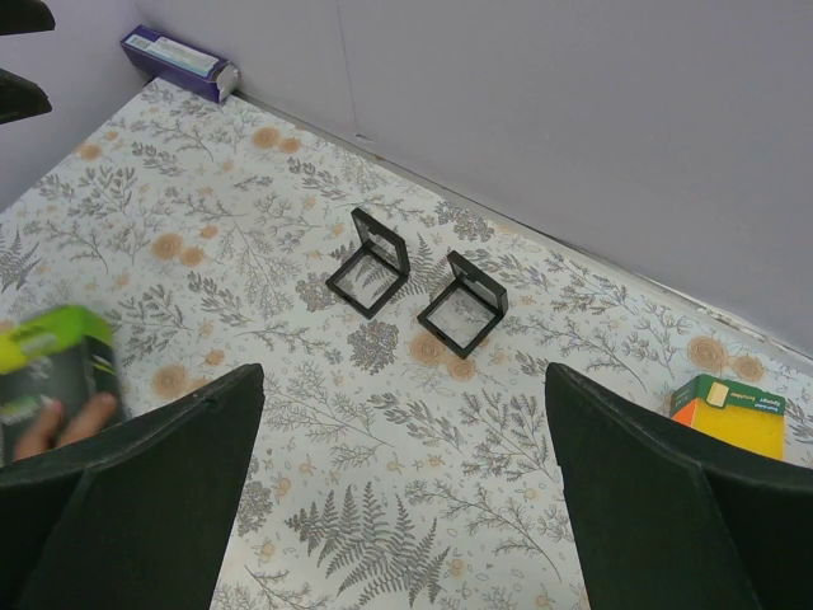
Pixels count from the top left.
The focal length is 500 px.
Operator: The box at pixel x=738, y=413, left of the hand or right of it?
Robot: right
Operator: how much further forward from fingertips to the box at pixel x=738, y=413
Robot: 4.9 inches
